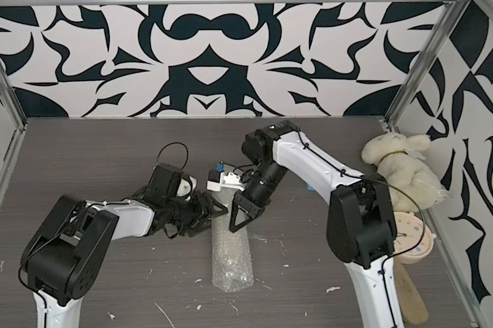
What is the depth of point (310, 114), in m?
1.264
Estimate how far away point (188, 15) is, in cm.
100.7
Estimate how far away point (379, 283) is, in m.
0.627
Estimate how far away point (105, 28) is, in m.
1.035
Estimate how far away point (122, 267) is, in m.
0.928
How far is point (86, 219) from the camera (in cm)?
58.5
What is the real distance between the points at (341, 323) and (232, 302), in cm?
23.7
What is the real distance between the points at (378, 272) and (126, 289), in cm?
53.1
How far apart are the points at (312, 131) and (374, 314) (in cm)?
69.2
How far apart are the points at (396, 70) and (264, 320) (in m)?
0.808
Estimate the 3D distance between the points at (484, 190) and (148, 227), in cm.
76.9
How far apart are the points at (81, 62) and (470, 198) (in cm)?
106.4
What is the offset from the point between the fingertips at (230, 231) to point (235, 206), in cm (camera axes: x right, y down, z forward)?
0.7, -6.1, -2.9
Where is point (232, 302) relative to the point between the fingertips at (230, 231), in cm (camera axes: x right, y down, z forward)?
0.2, 15.6, -1.8
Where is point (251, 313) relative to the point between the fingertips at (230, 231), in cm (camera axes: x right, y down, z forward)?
4.3, 17.4, -3.1
